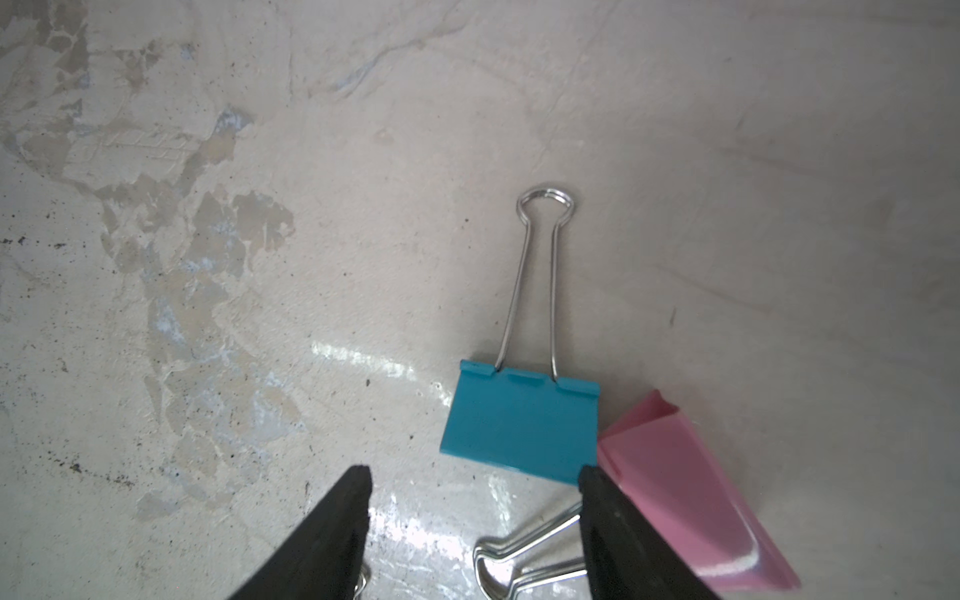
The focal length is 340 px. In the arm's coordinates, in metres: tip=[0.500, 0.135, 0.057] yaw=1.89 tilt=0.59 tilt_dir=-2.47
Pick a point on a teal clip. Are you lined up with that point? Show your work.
Teal clip: pixel (521, 421)
Going straight down, the gripper lands at: (488, 465)
Error right in the picture ≈ 0.011 m
Error up in the picture ≈ 0.013 m
Picture right, in the arm's axes = (cos(yaw), sin(yaw)) = (cos(1.89), sin(1.89)) = (-0.314, 0.949)
Picture up, in the arm's axes = (-sin(yaw), cos(yaw)) = (-0.949, -0.314)
Move = error right · picture right + error up · picture up = 0.011 · (-0.314, 0.949) + 0.013 · (-0.949, -0.314) = (-0.016, 0.006) m
Goal = tip + move = (0.500, 0.135) + (-0.016, 0.006) = (0.484, 0.141) m
Distance to move = √((-0.016)² + 0.006²) = 0.017 m
Lined up (within 0.02 m)? 0.017 < 0.02, so yes
